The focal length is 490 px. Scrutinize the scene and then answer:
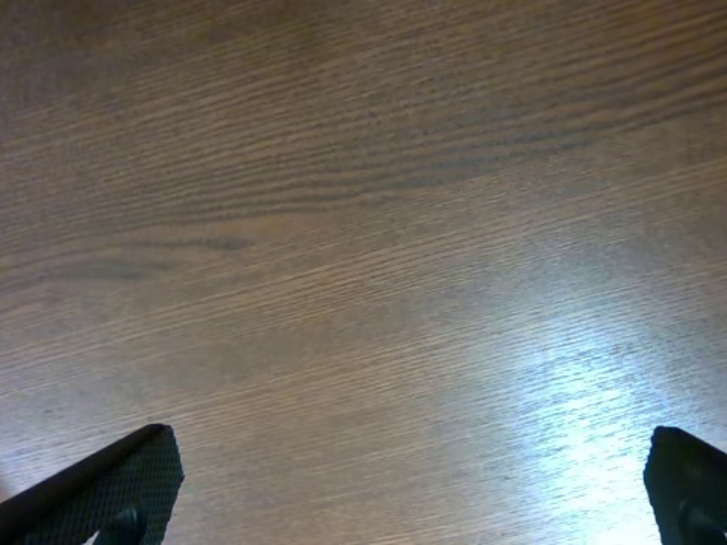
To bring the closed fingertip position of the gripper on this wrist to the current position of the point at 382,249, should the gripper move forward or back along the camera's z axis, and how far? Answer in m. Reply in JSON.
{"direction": "forward", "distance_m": 0.139}

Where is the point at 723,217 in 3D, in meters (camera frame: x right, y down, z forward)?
(0.171, -0.026, 0.217)

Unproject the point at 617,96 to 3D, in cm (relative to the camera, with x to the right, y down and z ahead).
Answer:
(11.2, -7.8, 20.7)

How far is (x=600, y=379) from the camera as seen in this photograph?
24.5cm

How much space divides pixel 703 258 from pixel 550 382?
3.79 inches

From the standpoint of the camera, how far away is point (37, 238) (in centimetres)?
24.5

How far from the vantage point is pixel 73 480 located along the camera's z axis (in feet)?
0.241

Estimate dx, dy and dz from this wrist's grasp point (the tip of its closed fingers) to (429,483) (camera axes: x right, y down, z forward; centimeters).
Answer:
(2.8, 8.2, 17.4)

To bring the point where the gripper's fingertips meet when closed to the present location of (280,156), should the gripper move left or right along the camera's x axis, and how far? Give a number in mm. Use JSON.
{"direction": "left", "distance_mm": 45}

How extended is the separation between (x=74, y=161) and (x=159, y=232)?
48 millimetres

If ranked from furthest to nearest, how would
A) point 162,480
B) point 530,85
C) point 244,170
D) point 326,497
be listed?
1. point 326,497
2. point 244,170
3. point 530,85
4. point 162,480

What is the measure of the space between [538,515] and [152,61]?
30.2 cm

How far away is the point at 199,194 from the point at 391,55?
0.107 m

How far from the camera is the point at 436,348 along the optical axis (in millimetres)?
246

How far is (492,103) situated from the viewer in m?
0.212

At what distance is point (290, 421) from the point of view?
26.3 cm

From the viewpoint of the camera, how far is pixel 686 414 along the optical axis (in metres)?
0.247

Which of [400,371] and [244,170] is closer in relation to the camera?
[244,170]

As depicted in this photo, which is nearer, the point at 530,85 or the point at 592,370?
the point at 530,85

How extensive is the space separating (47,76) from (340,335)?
0.173 meters

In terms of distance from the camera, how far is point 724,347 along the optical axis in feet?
0.772

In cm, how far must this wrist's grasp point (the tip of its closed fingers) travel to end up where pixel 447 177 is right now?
15.3

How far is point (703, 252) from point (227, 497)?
28.0 centimetres

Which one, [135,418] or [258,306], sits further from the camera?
[135,418]

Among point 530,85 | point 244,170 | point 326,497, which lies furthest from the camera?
point 326,497

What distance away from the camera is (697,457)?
7.4 cm

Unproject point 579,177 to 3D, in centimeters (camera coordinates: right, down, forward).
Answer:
(10.0, -4.4, 21.8)
